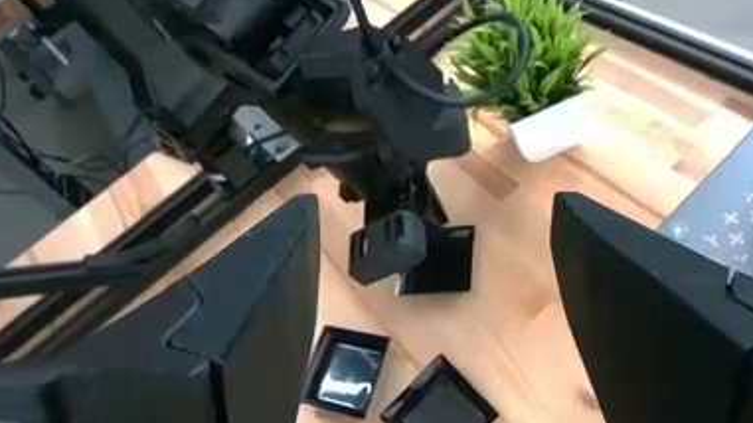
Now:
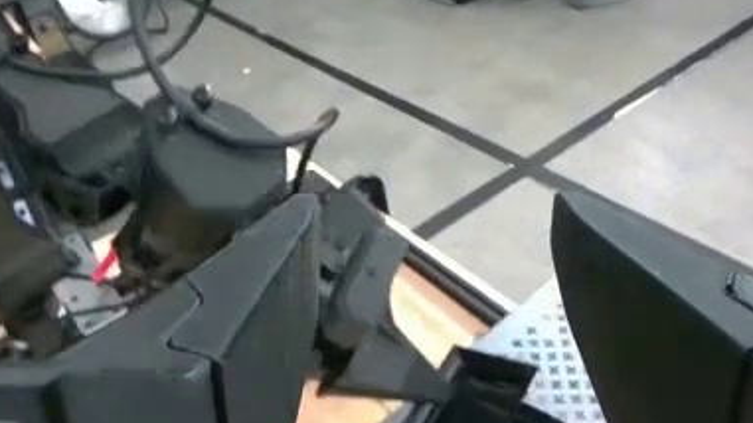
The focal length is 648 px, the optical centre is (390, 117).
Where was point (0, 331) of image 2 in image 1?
[197, 166]
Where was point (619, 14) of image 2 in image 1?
out of view
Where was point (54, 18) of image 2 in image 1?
out of view
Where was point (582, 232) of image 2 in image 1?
on the gripper
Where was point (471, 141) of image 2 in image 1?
out of view
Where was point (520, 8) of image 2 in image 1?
out of view
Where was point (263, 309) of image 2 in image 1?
on the gripper
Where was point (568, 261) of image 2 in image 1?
on the gripper
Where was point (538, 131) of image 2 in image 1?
out of view
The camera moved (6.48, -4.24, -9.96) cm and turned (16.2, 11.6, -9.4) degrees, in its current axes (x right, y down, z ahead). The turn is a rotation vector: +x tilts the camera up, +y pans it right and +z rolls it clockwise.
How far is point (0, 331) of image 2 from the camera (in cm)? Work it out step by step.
Match in image 1: (197, 166)
Lens distortion: small
Without the rotation = (197, 166) rotated by (-16.2, -11.6, 9.4) degrees = (2, 323)
Disparity in y = 323 - 331 = -8 px, too small to triangulate
Depth by eye ≈ 72.9 cm
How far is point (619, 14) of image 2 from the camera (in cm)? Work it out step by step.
Match in image 1: out of view, so can't triangulate
Depth by eye ≈ 334.9 cm
